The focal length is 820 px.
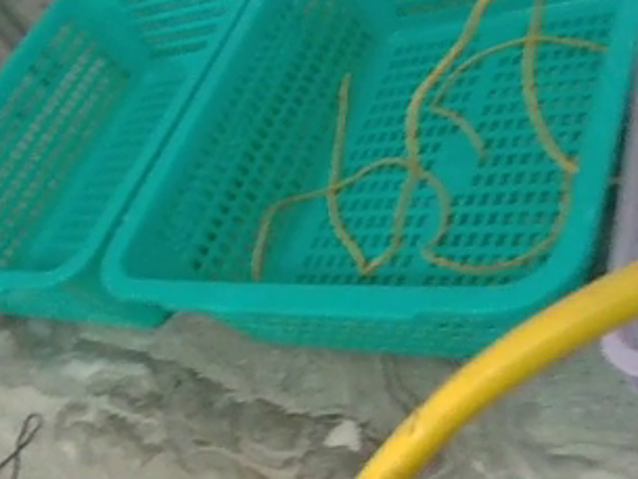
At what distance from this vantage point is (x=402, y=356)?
44.4cm

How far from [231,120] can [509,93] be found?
180 mm

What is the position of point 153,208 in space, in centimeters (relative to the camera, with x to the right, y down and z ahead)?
(-9.4, -1.7, 46.2)

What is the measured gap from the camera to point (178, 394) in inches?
19.92

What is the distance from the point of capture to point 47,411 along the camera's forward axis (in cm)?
55.4

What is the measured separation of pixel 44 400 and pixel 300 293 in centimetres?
29.0

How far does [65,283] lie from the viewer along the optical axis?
458mm

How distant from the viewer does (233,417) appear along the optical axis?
473 millimetres

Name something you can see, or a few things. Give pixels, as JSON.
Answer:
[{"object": "yellow cable", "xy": [611, 302]}]

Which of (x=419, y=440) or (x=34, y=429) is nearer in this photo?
(x=419, y=440)

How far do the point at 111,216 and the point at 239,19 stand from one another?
169 millimetres

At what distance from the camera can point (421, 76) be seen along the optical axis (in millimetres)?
588

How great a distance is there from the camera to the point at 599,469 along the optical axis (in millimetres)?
356

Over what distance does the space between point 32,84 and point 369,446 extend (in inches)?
18.36

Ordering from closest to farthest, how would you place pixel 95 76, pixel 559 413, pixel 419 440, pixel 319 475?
pixel 419 440 < pixel 559 413 < pixel 319 475 < pixel 95 76

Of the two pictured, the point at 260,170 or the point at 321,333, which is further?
the point at 260,170

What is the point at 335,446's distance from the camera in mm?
428

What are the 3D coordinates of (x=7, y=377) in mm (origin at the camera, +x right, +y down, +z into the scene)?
(-234, 104, 601)
